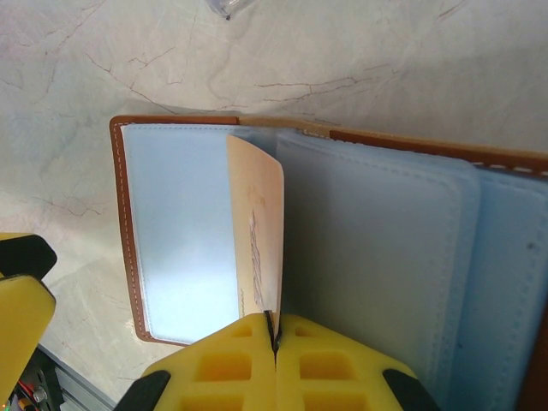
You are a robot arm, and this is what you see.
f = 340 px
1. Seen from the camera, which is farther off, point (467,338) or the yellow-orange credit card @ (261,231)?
yellow-orange credit card @ (261,231)
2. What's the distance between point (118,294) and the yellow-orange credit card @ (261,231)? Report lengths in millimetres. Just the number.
141
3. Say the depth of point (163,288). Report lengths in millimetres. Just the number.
139
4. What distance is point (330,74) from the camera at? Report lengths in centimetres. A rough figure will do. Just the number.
9
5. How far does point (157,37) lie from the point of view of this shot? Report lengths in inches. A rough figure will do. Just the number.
5
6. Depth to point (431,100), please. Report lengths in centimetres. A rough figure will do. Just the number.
8
